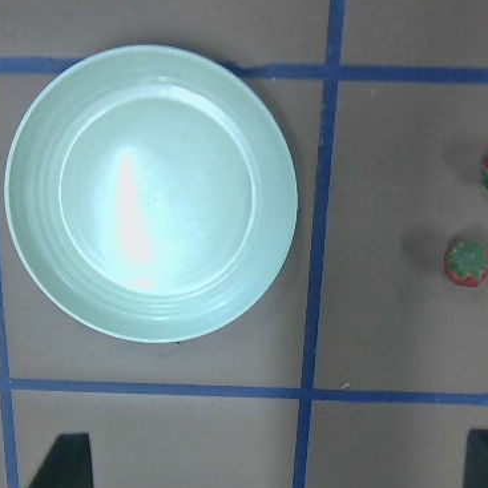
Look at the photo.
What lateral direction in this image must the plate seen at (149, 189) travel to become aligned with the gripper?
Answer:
right
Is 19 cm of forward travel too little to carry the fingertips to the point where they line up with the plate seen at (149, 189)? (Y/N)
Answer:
Y
